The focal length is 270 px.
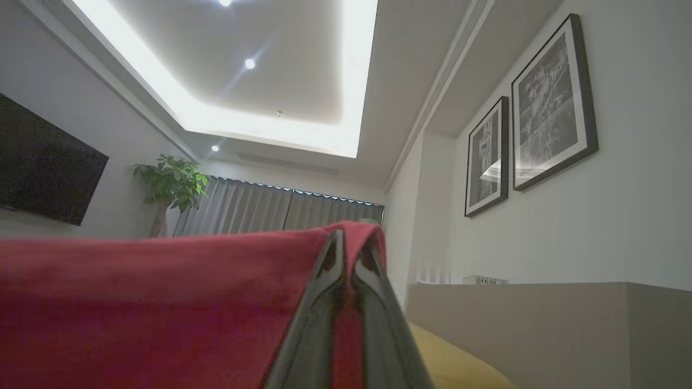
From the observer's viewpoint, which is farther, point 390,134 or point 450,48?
point 390,134

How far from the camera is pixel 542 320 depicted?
61.5cm

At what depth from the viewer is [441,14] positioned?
152.4 cm

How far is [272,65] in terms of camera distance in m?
2.387

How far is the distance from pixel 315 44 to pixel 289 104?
889 millimetres

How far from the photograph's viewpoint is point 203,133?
3615mm

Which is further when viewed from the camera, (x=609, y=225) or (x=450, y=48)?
(x=450, y=48)

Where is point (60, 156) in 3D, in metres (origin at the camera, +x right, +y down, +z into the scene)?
(-2.348, -0.494, 2.087)

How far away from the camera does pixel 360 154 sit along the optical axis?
324.6 cm

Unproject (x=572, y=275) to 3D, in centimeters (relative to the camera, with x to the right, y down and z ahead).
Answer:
(74.4, 19.2, 85.5)

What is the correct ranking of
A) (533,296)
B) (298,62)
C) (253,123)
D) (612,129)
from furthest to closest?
1. (253,123)
2. (298,62)
3. (612,129)
4. (533,296)

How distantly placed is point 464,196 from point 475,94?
0.683 m

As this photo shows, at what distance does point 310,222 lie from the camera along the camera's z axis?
3.983m

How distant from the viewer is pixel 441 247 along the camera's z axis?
6.511ft

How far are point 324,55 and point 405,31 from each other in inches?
29.67

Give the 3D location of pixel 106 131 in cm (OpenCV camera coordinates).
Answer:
(-236.7, -84.4, 255.2)

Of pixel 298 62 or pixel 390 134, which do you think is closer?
pixel 298 62

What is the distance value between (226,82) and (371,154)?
173.0 cm

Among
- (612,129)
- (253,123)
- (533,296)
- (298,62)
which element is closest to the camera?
(533,296)

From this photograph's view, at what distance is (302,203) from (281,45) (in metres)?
2.265

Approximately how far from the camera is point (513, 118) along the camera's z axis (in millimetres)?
1345

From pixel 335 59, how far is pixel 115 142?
94.21 inches

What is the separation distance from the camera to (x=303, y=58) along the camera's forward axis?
7.361ft
